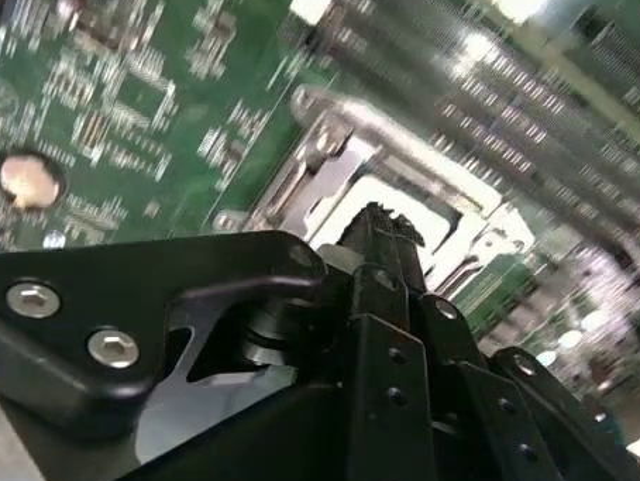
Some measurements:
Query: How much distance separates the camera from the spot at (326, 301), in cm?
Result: Estimated at 11.1 centimetres.
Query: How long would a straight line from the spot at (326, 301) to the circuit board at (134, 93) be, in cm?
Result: roughly 11.5 centimetres
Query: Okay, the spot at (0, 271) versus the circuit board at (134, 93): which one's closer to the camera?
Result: The spot at (0, 271), it seems.
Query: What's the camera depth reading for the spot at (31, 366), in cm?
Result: Around 6.5 centimetres.
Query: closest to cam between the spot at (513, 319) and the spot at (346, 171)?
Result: The spot at (346, 171) is the nearer one.
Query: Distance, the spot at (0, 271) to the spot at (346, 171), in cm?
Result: Best guess: 12.8 centimetres.
